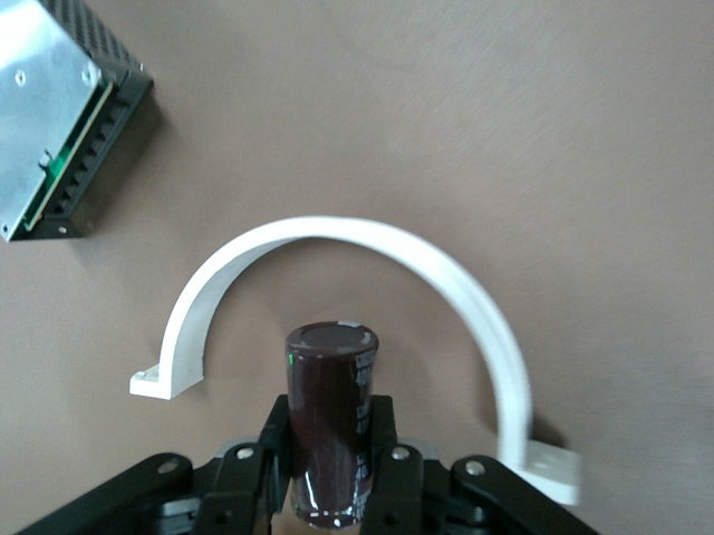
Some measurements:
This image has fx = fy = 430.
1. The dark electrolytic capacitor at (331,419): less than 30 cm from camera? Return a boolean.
true
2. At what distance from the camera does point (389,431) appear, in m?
0.134 m
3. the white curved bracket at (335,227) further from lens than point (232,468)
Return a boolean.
true
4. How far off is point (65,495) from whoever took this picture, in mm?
272 mm
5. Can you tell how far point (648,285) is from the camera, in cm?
15.3 cm
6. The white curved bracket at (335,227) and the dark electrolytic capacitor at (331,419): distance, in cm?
7.2 cm
